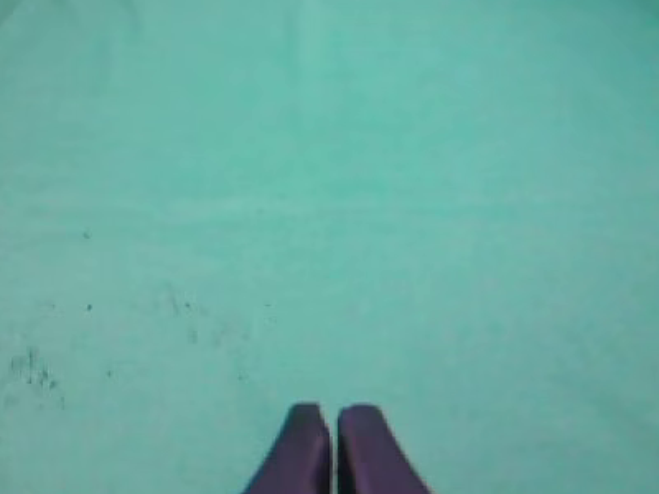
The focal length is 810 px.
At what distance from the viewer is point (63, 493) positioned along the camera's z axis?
0.913 feet

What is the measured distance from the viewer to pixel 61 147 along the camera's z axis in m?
0.46

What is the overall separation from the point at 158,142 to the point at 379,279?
6.96 inches

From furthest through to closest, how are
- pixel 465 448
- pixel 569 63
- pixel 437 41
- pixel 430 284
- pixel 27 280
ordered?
pixel 437 41 → pixel 569 63 → pixel 27 280 → pixel 430 284 → pixel 465 448

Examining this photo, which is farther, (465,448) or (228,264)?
(228,264)

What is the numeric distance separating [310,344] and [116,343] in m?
0.08

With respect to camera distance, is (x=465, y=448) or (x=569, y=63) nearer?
(x=465, y=448)

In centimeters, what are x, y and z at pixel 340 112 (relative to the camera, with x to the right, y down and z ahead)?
(0.6, -7.7, 46.0)

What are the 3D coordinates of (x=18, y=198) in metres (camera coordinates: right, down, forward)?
(-0.162, -0.026, 0.425)

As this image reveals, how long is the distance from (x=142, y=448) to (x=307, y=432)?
7.93 inches

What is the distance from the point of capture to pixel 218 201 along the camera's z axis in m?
0.40

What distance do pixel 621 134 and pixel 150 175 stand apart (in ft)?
0.81

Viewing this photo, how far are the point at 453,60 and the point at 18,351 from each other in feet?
0.99

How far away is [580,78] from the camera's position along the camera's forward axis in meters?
0.46

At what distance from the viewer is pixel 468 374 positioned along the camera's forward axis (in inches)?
11.77

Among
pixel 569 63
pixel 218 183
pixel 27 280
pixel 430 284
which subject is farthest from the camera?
pixel 569 63

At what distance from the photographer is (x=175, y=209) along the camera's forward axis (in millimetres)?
402

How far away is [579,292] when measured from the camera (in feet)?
1.07

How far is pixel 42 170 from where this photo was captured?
445 millimetres

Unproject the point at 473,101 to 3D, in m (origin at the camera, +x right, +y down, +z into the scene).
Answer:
(0.081, -0.082, 0.454)

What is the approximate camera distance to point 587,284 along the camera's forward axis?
12.96 inches

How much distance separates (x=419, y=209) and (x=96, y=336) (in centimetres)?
15.5

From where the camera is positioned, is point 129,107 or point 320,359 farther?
point 129,107
